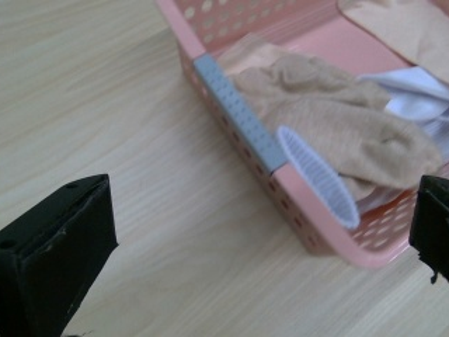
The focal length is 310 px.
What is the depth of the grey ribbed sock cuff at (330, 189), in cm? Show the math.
Actual span: about 6.7 cm
Edges: (279, 127), (359, 223)
Apparent span = sqrt((359 - 279)^2 + (223 - 127)^2) = 125 px
Depth = focal length * actual span / apparent span = 310 * 6.7 / 125 = 16.6 cm
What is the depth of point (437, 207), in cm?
7.7
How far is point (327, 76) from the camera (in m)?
0.23
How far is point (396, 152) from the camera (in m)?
0.21
